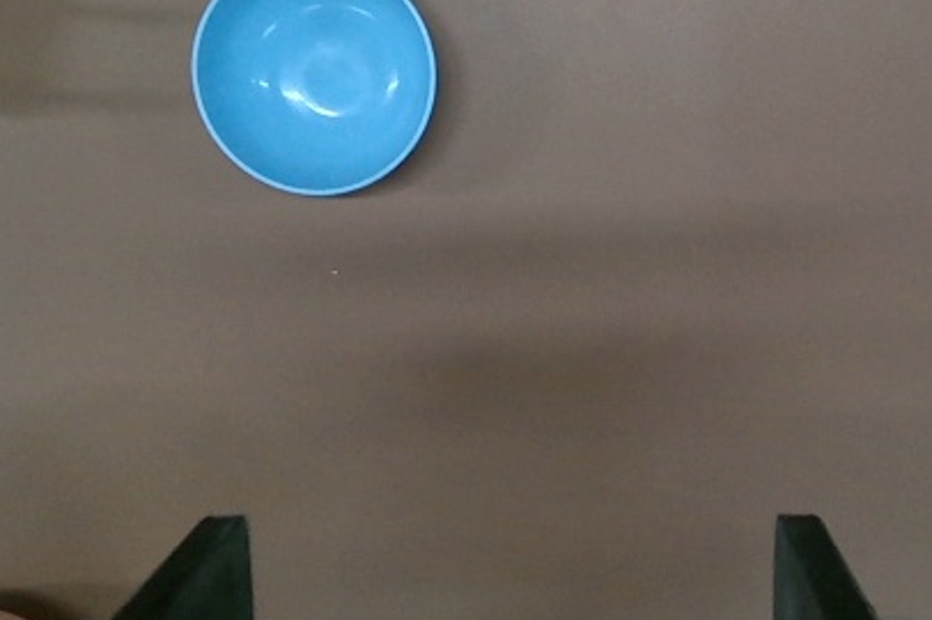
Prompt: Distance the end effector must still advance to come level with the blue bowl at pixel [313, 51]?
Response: 37.7 centimetres

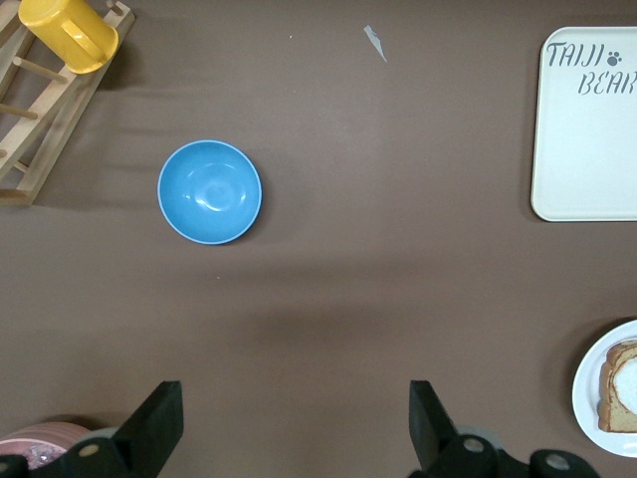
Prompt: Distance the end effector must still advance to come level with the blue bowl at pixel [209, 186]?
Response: 38.7 centimetres

